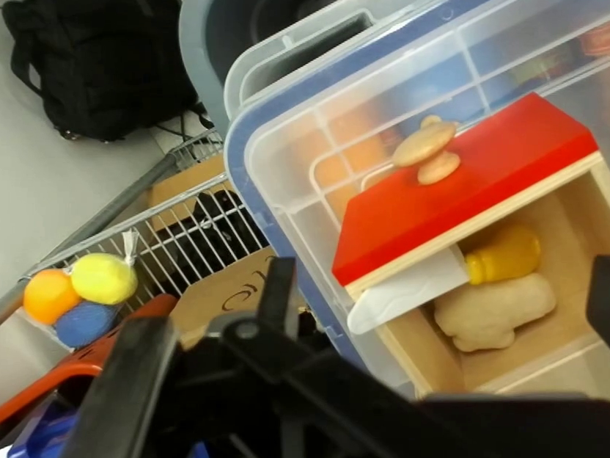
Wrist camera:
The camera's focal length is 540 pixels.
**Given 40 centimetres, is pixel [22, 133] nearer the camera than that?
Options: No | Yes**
No

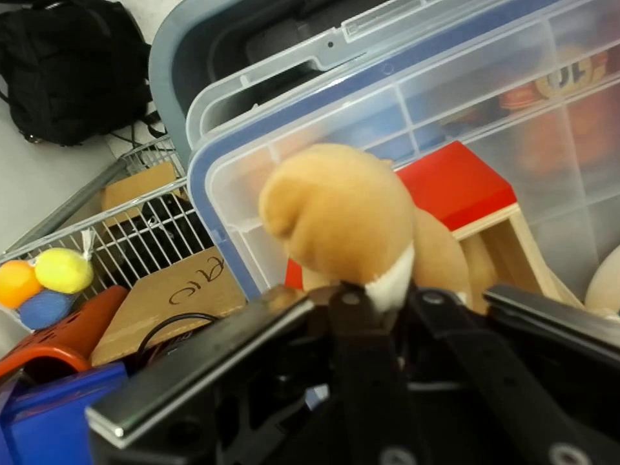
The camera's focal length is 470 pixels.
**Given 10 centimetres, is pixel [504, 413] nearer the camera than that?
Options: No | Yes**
Yes

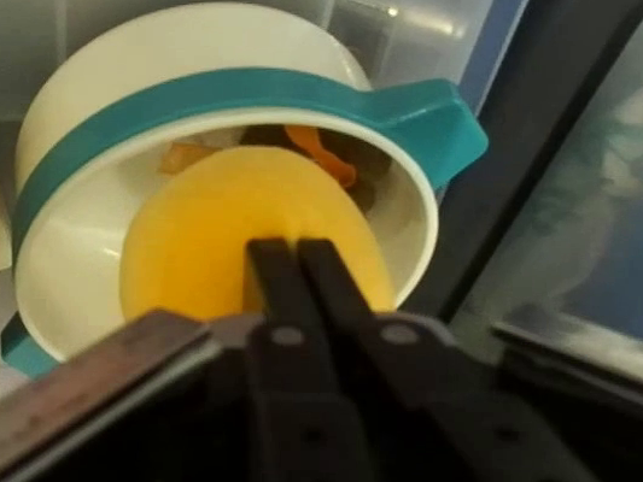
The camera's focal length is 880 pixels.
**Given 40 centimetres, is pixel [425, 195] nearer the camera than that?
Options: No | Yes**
Yes

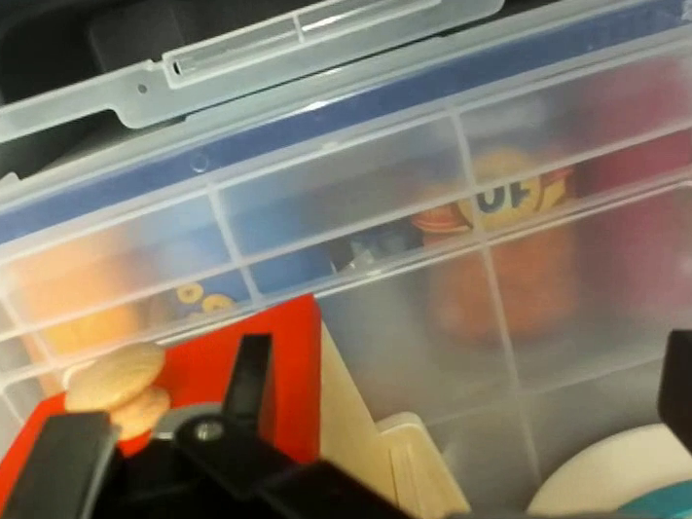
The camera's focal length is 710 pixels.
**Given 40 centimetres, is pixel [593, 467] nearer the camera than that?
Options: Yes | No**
Yes

